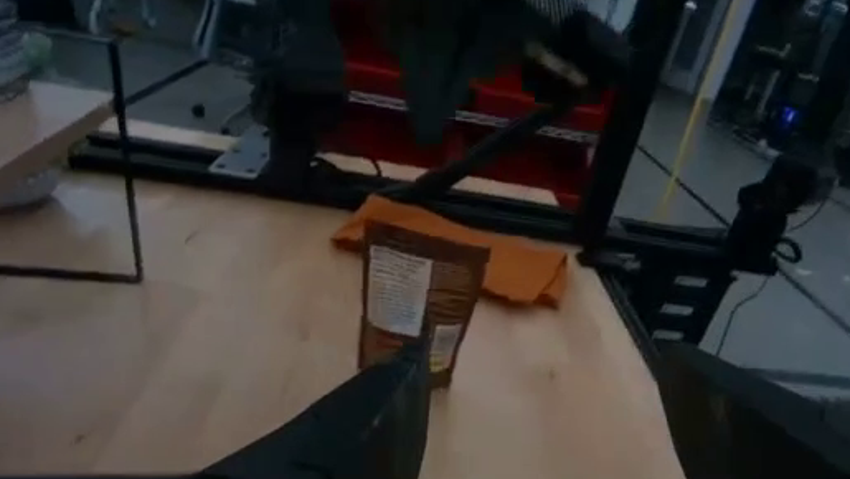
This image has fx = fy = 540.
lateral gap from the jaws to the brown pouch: 59 mm to the left
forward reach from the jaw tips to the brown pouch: 222 mm
